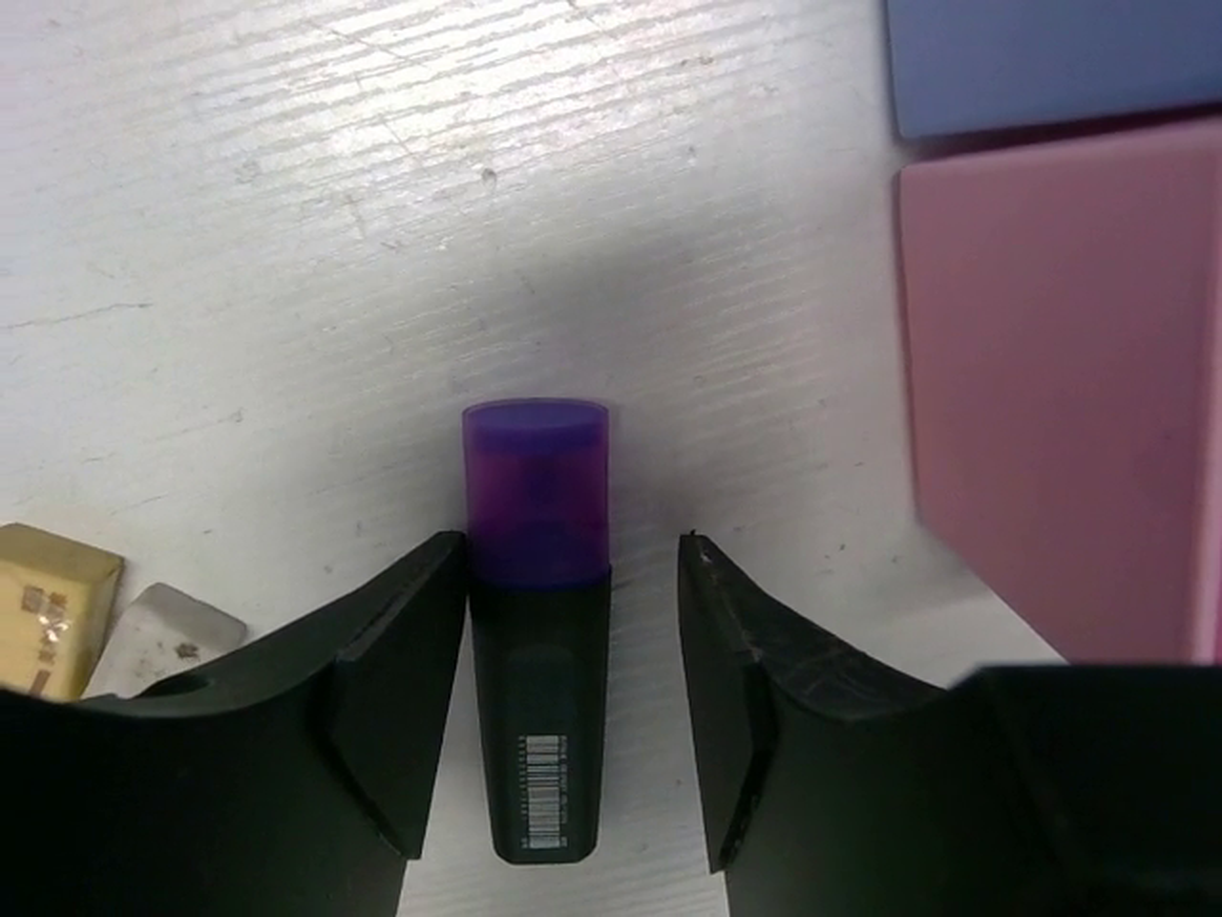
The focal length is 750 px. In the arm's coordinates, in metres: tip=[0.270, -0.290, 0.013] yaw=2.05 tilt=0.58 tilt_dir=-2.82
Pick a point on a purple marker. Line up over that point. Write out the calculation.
Purple marker: at (537, 449)
Going straight down, the gripper lands at: (569, 549)
Gap right in the image ≈ -0.006 m
Gap up in the image ≈ 0.026 m
Image right, in the arm's axes = (cos(yaw), sin(yaw)) = (cos(2.05), sin(2.05)) = (-0.461, 0.887)
Image up, in the arm's axes = (-sin(yaw), cos(yaw)) = (-0.887, -0.461)
Move = gap right × image right + gap up × image up = -0.006 × (-0.461, 0.887) + 0.026 × (-0.887, -0.461) = (-0.020, -0.017) m
Target = tip + move = (0.270, -0.290) + (-0.020, -0.017) = (0.250, -0.307) m
Distance to move = √((-0.020)² + (-0.017)²) = 0.026 m
Lined up before the move (within 0.02 m)? 0.026 ≥ 0.02, so no
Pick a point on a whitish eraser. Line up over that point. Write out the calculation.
Whitish eraser: at (167, 631)
Going straight down, the gripper lands at: (569, 549)
Gap right in the image ≈ -0.078 m
Gap up in the image ≈ -0.011 m
Image right, in the arm's axes = (cos(yaw), sin(yaw)) = (cos(2.05), sin(2.05)) = (-0.461, 0.887)
Image up, in the arm's axes = (-sin(yaw), cos(yaw)) = (-0.887, -0.461)
Move = gap right × image right + gap up × image up = -0.078 × (-0.461, 0.887) + (-0.011) × (-0.887, -0.461) = (0.046, -0.064) m
Target = tip + move = (0.270, -0.290) + (0.046, -0.064) = (0.316, -0.354) m
Distance to move = √(0.046² + (-0.064)²) = 0.079 m
Lined up before the move (within 0.02 m)? 0.079 ≥ 0.02, so no
